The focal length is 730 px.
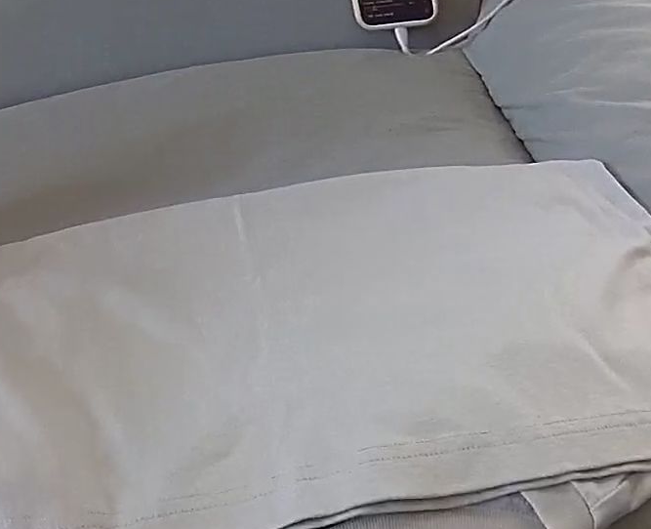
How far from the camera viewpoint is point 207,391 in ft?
0.912

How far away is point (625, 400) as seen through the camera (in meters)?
0.270

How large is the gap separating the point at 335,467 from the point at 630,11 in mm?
526

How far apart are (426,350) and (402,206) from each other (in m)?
0.145

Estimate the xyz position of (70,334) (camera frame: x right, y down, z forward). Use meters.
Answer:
(-0.116, 0.028, 0.317)

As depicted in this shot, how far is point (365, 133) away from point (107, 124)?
217 mm

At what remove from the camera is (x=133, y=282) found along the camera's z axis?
1.187ft

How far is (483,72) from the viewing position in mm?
655

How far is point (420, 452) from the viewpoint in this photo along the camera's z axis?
24.7 centimetres

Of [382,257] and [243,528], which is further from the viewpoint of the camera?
[382,257]

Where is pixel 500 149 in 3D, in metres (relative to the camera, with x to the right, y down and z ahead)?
(0.128, -0.089, 0.529)

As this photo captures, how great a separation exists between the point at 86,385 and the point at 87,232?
15.9 centimetres

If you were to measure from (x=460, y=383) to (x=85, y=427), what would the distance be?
0.145 metres

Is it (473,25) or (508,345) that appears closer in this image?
(508,345)

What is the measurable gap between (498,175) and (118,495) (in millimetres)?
308

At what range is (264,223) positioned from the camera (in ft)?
1.349

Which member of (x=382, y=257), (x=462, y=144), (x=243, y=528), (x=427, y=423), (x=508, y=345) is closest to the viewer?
(x=243, y=528)

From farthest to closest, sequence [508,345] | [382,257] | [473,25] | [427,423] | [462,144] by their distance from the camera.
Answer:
[473,25] > [462,144] > [382,257] > [508,345] > [427,423]

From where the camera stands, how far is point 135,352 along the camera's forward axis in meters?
0.303

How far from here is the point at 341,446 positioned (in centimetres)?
24.9

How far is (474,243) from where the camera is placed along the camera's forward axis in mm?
370

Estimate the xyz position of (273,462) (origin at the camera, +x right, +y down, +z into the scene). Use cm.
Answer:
(-1.8, 6.9, 24.6)

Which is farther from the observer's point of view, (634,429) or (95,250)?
(95,250)
